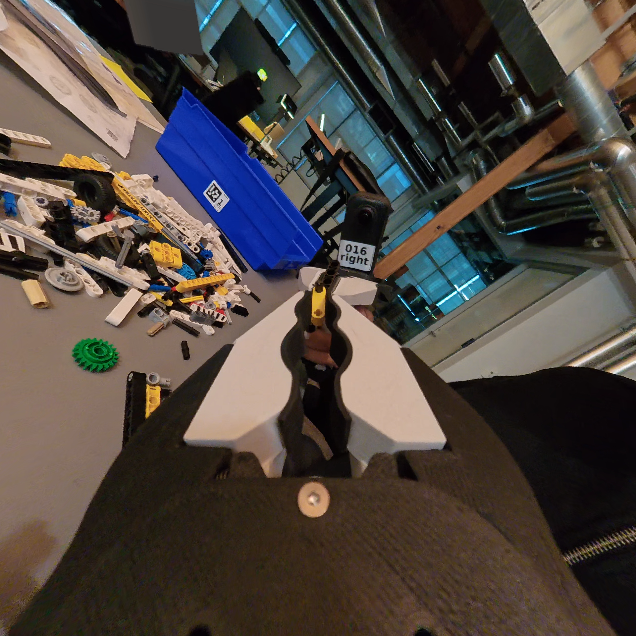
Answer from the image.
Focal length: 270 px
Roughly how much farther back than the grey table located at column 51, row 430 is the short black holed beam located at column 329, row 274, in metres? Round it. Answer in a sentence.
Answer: Taking the grey table located at column 51, row 430 as the reference, the short black holed beam located at column 329, row 274 is farther away by 0.06 m.
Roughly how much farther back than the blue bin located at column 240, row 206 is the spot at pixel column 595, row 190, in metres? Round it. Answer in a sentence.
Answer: Taking the blue bin located at column 240, row 206 as the reference, the spot at pixel column 595, row 190 is farther away by 1.64 m.
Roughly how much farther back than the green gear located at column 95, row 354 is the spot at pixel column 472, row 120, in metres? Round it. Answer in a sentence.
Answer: Taking the green gear located at column 95, row 354 as the reference, the spot at pixel column 472, row 120 is farther away by 3.33 m.
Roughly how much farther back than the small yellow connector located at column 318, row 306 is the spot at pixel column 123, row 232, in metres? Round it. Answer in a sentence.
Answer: Taking the small yellow connector located at column 318, row 306 as the reference, the spot at pixel column 123, row 232 is farther away by 0.10 m.
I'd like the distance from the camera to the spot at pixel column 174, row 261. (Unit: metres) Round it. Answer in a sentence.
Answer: The estimated depth of the spot at pixel column 174, row 261 from the camera is 0.24 m.
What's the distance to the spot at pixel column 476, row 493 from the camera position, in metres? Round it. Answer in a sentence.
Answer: The estimated depth of the spot at pixel column 476, row 493 from the camera is 0.05 m.
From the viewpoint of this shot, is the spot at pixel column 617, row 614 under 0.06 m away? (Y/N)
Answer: N
